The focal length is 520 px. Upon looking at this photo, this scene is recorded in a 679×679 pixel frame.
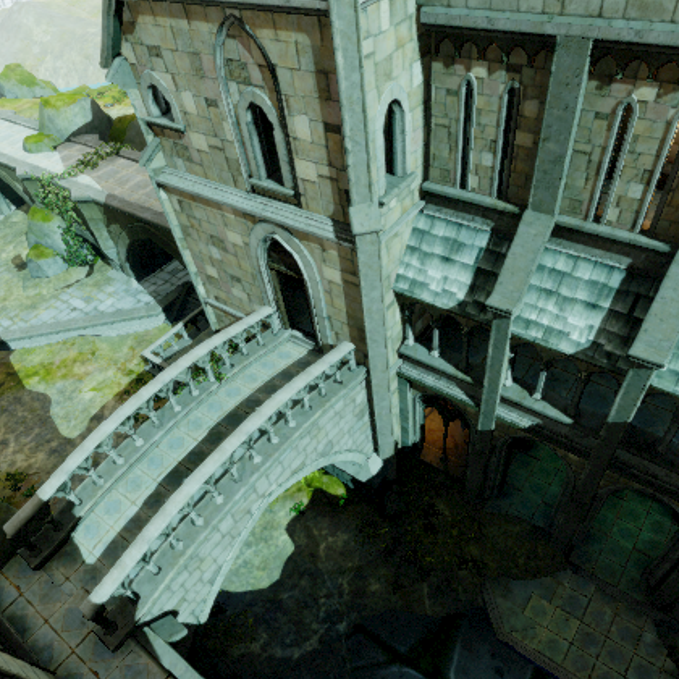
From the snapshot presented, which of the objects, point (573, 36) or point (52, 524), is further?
point (52, 524)

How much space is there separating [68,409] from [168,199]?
43.3ft

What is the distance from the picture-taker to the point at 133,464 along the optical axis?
13.4 meters

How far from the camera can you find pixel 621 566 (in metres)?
16.1

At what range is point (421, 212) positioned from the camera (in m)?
14.0

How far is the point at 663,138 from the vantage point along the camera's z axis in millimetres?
9691

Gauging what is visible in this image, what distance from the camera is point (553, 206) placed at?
1148 cm

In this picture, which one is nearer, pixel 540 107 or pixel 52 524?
pixel 540 107

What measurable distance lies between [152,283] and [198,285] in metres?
11.3

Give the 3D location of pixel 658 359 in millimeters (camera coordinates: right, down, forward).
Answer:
(6400, 436, 10191)

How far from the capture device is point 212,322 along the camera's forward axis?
65.1 feet

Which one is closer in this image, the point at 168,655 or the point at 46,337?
the point at 168,655

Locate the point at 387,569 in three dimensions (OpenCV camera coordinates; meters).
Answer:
(1.68, 8.06, 17.23)

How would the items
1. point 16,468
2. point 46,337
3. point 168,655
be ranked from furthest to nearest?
1. point 46,337
2. point 16,468
3. point 168,655

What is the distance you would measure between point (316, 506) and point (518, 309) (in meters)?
10.9

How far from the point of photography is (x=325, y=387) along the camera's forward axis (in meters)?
14.7

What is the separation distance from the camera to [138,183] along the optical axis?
26.4 meters

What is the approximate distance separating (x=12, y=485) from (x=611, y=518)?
2344cm

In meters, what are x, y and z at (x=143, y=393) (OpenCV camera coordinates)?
(-5.00, 1.44, 13.29)

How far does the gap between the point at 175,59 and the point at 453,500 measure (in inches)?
621

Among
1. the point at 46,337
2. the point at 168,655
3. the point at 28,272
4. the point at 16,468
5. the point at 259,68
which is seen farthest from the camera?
the point at 28,272

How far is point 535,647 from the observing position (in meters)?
14.8

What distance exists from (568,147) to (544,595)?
1338cm
